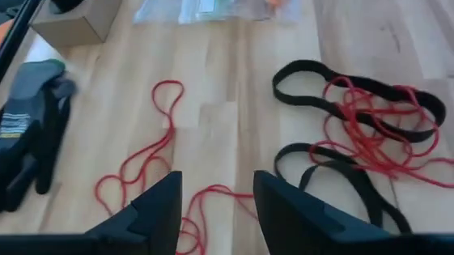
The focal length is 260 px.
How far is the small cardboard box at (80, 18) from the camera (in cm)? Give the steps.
Actual size ≈ 12.7 cm
Edges: (31, 23), (115, 15)
Apparent size = sqrt((115 - 31)^2 + (23 - 15)^2) = 84 px
Depth = focal length * actual size / apparent size = 260 * 12.7 / 84 = 39.3 cm
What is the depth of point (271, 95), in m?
0.287
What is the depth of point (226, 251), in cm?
23.0
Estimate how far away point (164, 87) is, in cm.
33.6
